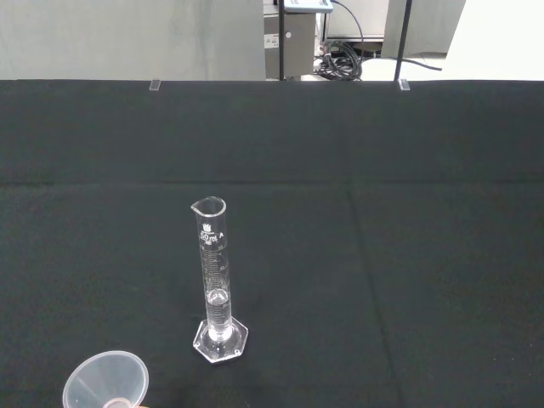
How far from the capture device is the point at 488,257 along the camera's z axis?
2.265ft

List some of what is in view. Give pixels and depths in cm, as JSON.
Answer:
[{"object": "funnel", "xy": [106, 384], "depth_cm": 42.9}, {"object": "cylinder", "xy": [218, 285], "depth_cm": 50.9}]

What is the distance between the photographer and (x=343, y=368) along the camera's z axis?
1.835 ft

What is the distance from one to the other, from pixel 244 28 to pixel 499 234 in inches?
54.36

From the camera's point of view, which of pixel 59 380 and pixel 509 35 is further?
pixel 509 35

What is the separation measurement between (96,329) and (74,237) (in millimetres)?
162

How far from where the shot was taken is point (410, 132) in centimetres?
92.1

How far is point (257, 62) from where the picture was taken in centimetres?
195.4

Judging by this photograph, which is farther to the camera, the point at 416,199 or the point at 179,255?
the point at 416,199

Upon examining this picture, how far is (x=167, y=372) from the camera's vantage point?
551 millimetres

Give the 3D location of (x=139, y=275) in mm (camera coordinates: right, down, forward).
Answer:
(-169, 89, 653)

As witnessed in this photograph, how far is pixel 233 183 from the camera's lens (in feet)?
2.619

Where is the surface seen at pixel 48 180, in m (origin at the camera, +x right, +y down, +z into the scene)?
(-0.342, -0.037, 0.795)

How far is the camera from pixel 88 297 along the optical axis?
62.5cm

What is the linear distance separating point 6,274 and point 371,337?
0.452m

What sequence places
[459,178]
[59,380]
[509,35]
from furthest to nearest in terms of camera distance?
[509,35] > [459,178] > [59,380]

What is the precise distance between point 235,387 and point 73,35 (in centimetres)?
146.5

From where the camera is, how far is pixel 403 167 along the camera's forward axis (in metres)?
0.839
